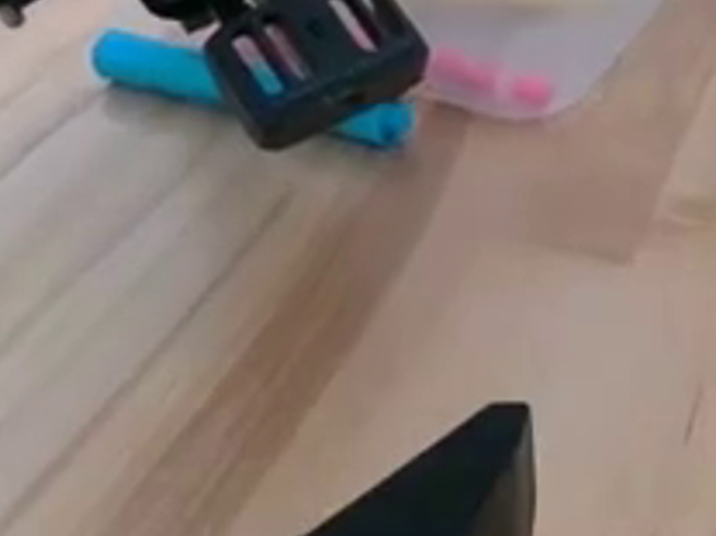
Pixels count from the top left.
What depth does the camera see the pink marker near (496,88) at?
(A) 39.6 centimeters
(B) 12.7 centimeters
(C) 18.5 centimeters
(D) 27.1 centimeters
A
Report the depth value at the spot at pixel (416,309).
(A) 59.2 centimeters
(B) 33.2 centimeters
B
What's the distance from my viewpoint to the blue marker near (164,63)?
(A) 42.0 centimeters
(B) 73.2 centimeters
A
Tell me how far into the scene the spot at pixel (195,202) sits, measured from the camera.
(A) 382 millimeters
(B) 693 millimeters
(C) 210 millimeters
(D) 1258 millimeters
A
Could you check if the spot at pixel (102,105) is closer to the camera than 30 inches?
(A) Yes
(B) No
A
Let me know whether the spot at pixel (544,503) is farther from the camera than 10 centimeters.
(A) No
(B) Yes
B
